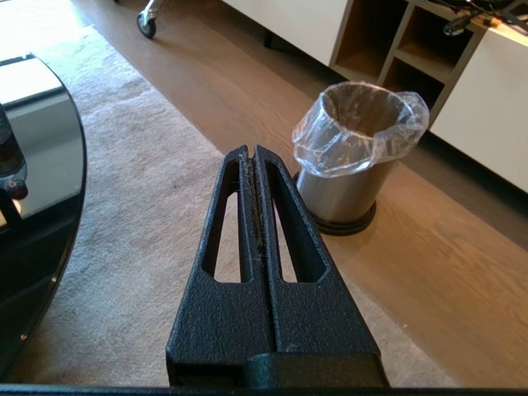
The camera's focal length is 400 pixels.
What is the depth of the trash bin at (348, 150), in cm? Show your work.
Real span ≈ 21.9 cm
Edges: (300, 121), (388, 174)
Span in pixels = √((388 − 300)² + (174 − 121)²) = 103 px
Depth = focal length × real span / span in pixels = 400 × 21.9 / 103 = 85.0 cm
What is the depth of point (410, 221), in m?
1.037
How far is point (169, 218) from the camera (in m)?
1.004
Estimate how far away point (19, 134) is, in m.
0.527
